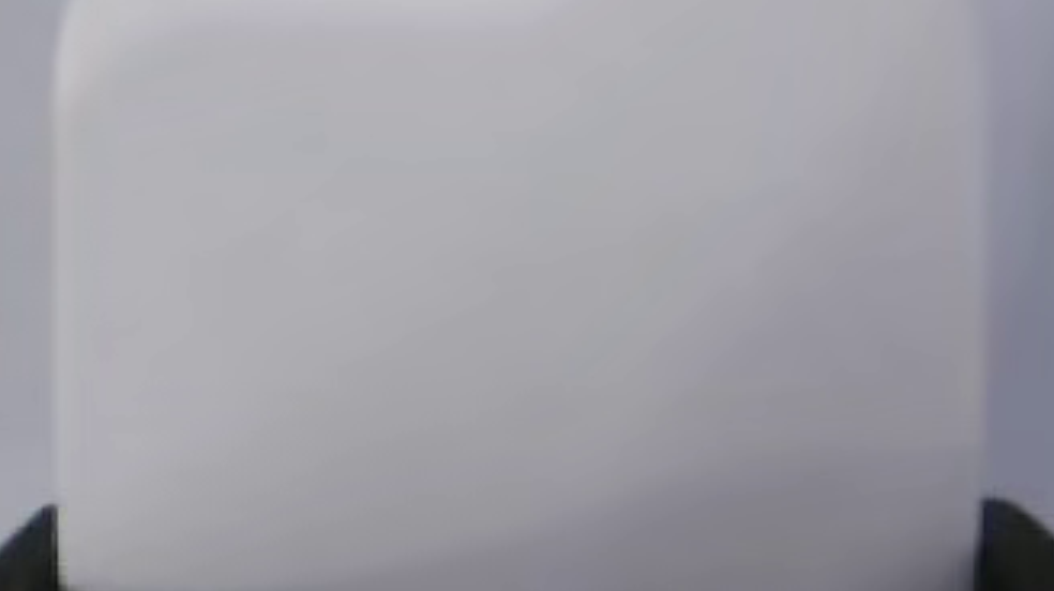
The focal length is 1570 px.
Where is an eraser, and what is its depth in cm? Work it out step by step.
Position in the image: (515, 428)
Opposite edges: (59, 478), (978, 478)
Span in pixels = 978 − 59 = 919 px
True span ≈ 5.9 cm
Distance from the camera = focal length × true span ÷ span in pixels = 1570 × 5.9 ÷ 919 = 10.1 cm
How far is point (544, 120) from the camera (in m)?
0.098
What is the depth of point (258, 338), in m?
0.099
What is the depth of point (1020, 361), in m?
0.205
